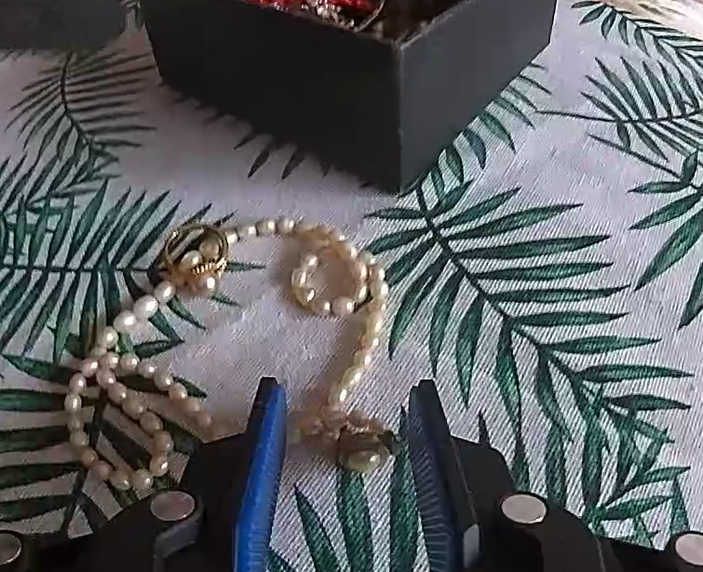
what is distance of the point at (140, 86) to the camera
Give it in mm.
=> roughly 237 millimetres
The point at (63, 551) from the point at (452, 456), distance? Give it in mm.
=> roughly 65 millimetres
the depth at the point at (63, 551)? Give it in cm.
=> roughly 7.2 centimetres
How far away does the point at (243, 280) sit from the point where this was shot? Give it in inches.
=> roughly 6.6 inches
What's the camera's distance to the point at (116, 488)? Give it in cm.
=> roughly 13.0 centimetres
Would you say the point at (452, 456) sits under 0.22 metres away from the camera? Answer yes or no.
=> yes
